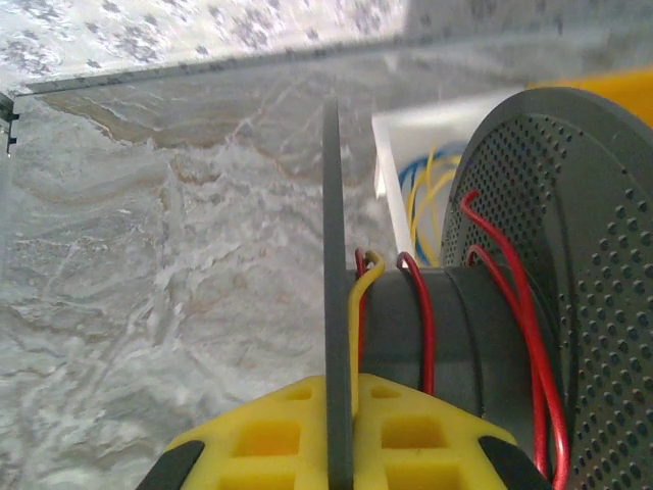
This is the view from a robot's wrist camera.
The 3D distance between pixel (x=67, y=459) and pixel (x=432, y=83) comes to 0.48 m.
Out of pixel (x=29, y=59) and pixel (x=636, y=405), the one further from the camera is pixel (x=29, y=59).
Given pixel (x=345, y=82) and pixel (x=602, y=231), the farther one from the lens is pixel (x=345, y=82).
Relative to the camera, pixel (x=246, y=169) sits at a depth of 0.39 m.
